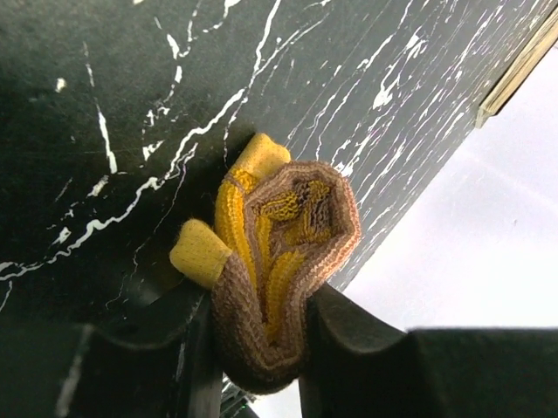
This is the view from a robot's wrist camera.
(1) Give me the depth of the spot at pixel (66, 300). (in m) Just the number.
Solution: 0.104
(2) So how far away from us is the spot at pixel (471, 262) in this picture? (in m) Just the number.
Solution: 0.691
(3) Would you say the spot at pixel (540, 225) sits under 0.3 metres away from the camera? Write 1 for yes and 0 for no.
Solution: 0
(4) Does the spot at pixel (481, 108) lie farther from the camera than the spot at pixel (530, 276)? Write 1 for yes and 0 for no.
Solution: 0
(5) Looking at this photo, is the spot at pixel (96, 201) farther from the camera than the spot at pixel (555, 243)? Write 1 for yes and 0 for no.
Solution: 0
